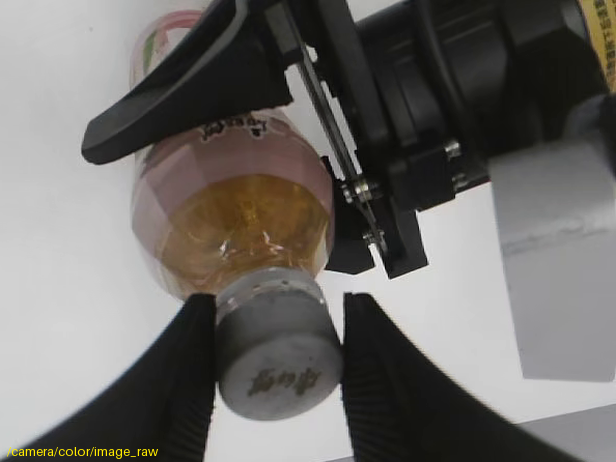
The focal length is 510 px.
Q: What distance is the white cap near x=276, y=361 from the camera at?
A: approx. 110 millimeters
